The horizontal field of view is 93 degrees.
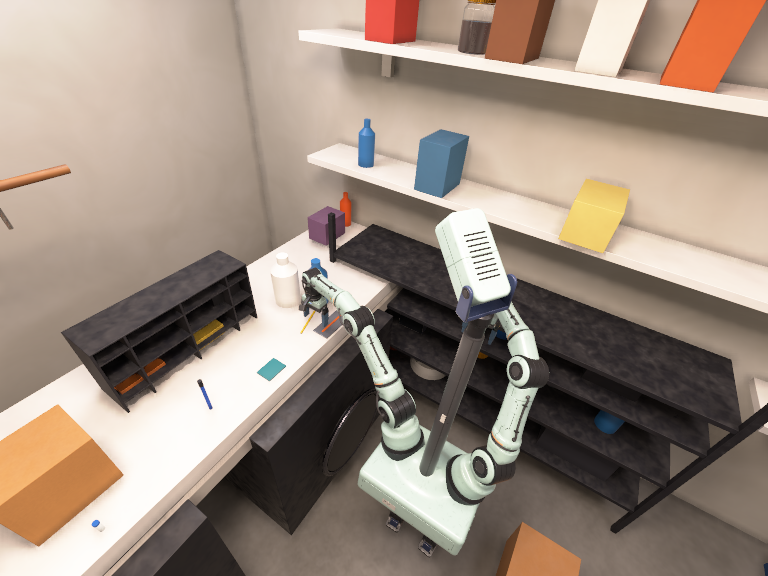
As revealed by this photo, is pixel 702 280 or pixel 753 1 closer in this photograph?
pixel 753 1

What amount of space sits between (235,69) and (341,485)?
243.1cm

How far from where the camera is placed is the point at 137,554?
1.02 m

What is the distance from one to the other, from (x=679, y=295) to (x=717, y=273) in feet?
0.92

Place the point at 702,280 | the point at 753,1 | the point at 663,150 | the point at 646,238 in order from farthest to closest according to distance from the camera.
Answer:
the point at 646,238 > the point at 663,150 > the point at 702,280 > the point at 753,1

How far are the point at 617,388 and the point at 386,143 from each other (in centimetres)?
158.4

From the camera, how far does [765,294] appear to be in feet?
3.90

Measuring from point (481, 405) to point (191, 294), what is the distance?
5.451 feet

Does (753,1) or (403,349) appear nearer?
(753,1)

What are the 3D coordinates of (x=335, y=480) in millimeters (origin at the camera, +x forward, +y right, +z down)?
(2014, -268, 1062)

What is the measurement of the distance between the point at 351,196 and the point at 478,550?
6.606ft

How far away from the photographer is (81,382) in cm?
133.5

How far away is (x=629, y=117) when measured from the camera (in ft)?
4.32

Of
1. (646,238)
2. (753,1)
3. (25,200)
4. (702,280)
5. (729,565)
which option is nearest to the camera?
(753,1)

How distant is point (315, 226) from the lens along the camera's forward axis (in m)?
2.06

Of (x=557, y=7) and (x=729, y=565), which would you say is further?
(x=729, y=565)

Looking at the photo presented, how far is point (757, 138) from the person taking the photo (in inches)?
46.04

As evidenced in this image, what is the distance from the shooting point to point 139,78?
1.73 metres

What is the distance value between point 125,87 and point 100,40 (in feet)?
0.61

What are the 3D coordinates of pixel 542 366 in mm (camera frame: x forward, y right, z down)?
(1016, 442, 219)

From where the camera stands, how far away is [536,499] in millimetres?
2003

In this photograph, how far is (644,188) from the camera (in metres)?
1.40

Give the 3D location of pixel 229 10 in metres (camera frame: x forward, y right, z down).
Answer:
(1.957, -0.829, -1.489)
